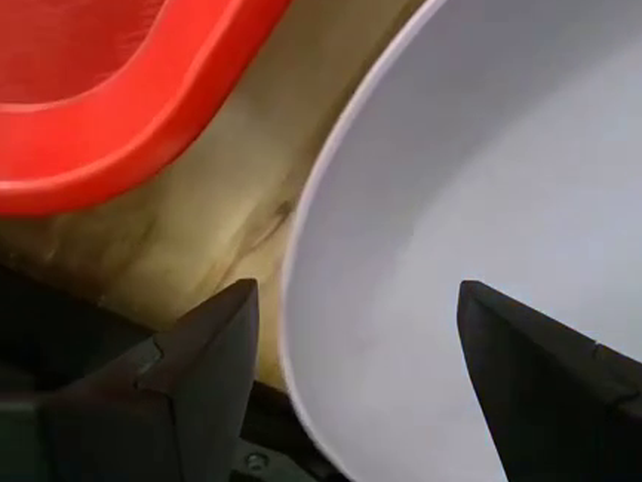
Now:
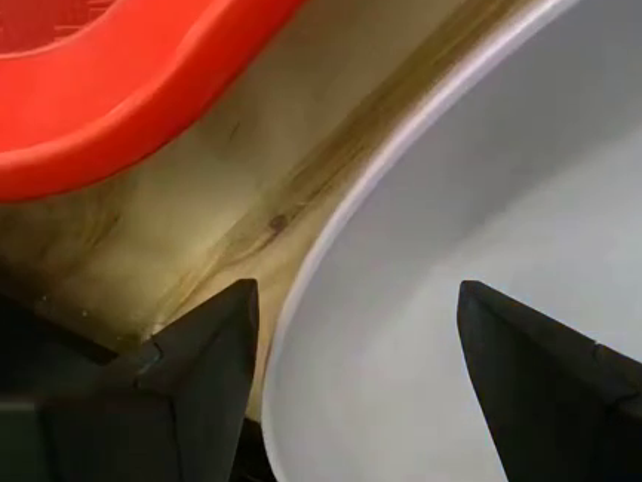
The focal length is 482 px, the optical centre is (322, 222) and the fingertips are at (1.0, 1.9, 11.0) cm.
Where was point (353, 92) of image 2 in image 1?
[329, 89]
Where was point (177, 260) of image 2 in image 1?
[205, 252]
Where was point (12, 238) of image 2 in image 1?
[73, 248]
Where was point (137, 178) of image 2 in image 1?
[167, 181]
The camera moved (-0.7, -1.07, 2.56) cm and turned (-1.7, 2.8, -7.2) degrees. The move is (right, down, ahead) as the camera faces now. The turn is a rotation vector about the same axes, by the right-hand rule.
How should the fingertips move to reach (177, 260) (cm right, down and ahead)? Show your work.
In image 1: (205, 252)
Lens distortion: small
Corrected for the turn = (205, 252) rotated by (1.7, -2.8, 7.2) degrees = (178, 221)
Disparity in y = 221 − 260 = -39 px
Pixels from centre = 221 − 222 = -1 px
Depth = (focal length × move down − pixels from centre × move ahead) / disparity = (482 × (-1.07) − (-1) × 2.56) / (-39) = (-515.74 − (-2.56)) / (-39) = -513.18 / (-39) = 13.2 cm
Right of the camera = (x − centre x) × depth / focal length = (177 − 322) × 13.2 / 482 = -4.0 cm
Down from the camera = (y − centre y) × depth / focal length = (260 − 222) × 13.2 / 482 = 1.0 cm
From the fingertips = (right, down, depth) − fingertips = (-4.0, 1.0, 13.2) − (1.0, 1.9, 11.0) = (-5.0, -0.9, 2.2) cm
Would closing now pinch that exact spot? no
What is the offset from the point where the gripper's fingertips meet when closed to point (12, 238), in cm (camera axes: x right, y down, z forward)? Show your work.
In image 1: (73, 248)
Lens distortion: small
Corrected for the turn = (73, 248) rotated by (1.7, -2.8, 7.2) degrees = (42, 200)
Disparity in y = 200 − 238 = -38 px
Pixels from centre = 200 − 222 = -22 px
Depth = (focal length × move down − pixels from centre × move ahead) / disparity = (482 × (-1.07) − (-22) × 2.56) / (-38) = (-515.74 − (-56.32)) / (-38) = -459.42 / (-38) = 12.1 cm
Right of the camera = (x − centre x) × depth / focal length = (12 − 322) × 12.1 / 482 = -7.8 cm
Down from the camera = (y − centre y) × depth / focal length = (238 − 222) × 12.1 / 482 = 0.4 cm
From the fingertips = (right, down, depth) − fingertips = (-7.8, 0.4, 12.1) − (1.0, 1.9, 11.0) = (-8.8, -1.5, 1.1) cm
Would closing now pinch that exact spot? no
